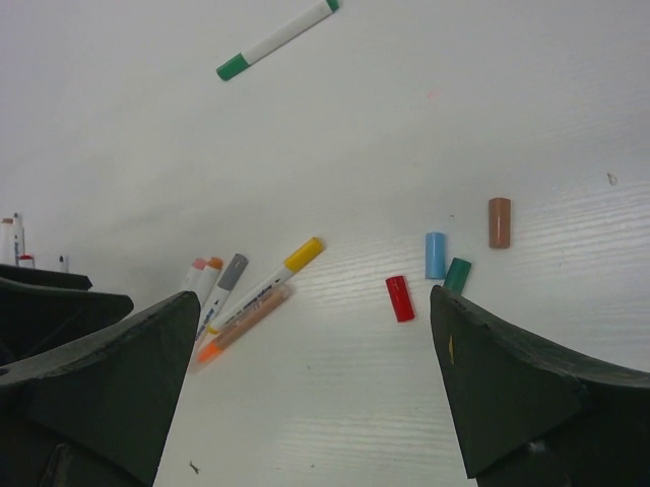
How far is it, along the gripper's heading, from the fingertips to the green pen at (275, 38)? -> 0.275 metres
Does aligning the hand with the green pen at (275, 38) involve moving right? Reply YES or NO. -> NO
